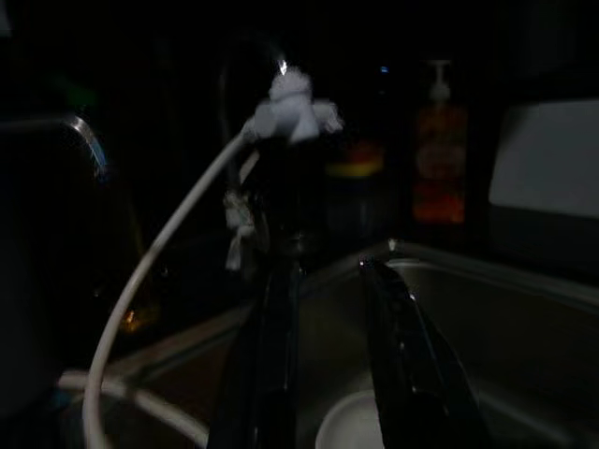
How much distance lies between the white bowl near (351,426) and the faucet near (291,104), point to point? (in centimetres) ~36.9 centimetres
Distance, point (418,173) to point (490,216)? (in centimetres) ~16.5 centimetres
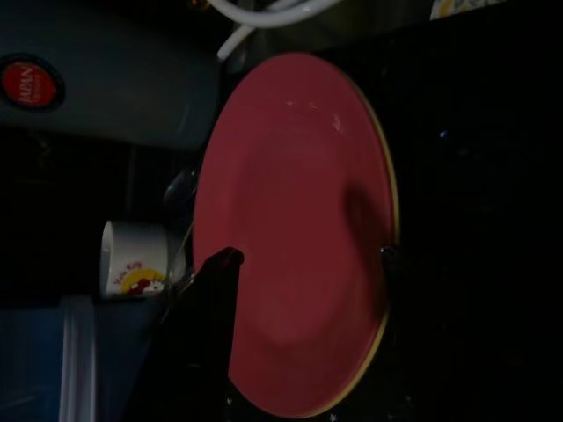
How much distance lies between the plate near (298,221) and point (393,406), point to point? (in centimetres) ~10.2 centimetres
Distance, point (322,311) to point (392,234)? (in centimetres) ~6.8 centimetres
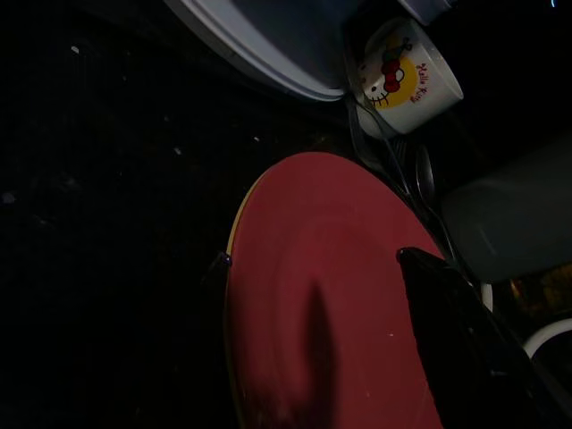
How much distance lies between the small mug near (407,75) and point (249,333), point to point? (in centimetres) ~25.0 centimetres
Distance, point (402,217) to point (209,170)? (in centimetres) ~13.9 centimetres
